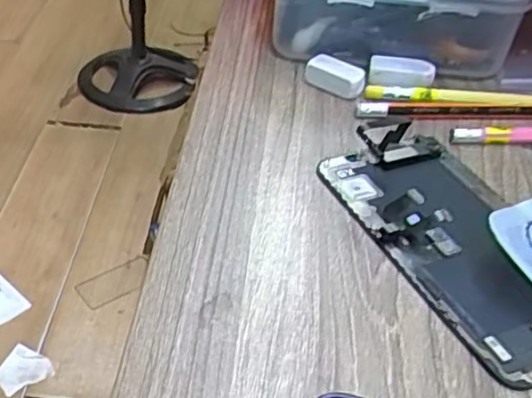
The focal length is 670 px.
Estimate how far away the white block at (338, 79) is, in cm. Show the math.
Edges: (305, 64), (364, 88)
Real size ≈ 3.4 cm
Size in the image = √((364 − 305)² + (88 − 64)²) = 64 px
Distance from the camera = focal length × real size ÷ size in the image = 670 × 3.4 ÷ 64 = 35.6 cm
